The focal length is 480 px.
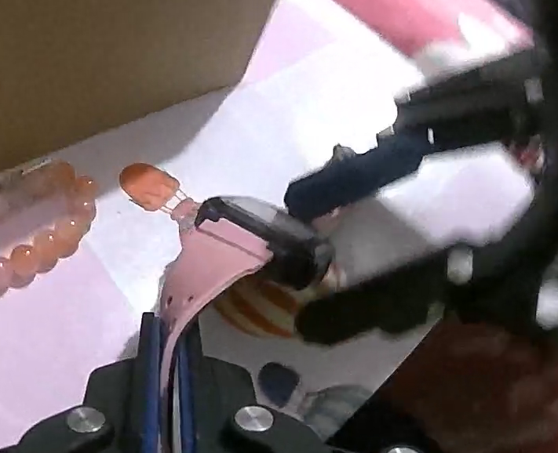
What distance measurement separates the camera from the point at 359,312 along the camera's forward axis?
0.405 ft

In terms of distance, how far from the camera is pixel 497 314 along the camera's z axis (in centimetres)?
10.2

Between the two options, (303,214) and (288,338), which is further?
(303,214)

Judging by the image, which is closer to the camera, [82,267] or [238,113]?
[82,267]

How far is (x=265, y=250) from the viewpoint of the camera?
0.452 ft

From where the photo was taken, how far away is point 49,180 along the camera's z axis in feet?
0.495

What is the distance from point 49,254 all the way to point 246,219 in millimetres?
63

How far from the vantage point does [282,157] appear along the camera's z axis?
21.0cm

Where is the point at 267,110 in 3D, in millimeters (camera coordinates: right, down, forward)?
(-5, -55, 224)

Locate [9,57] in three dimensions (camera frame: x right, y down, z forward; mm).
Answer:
(-77, -51, 119)

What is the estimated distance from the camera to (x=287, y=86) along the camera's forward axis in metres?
0.239

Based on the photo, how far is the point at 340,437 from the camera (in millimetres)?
147

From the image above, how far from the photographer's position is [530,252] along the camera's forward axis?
0.330 ft

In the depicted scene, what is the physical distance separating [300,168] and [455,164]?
0.098 m

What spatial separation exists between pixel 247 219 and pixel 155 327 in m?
0.049

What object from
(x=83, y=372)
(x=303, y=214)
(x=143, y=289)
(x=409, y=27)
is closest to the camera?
(x=83, y=372)

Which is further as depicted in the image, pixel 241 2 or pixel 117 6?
pixel 241 2

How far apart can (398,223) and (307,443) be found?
15.1cm

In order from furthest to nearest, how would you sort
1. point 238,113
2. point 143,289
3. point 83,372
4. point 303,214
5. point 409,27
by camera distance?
point 409,27
point 238,113
point 303,214
point 143,289
point 83,372

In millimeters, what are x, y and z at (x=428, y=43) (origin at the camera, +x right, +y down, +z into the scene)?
(109, -123, 308)

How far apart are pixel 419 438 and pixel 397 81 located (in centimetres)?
19.4

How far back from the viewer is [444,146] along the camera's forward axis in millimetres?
175

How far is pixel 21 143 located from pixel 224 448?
0.128 meters
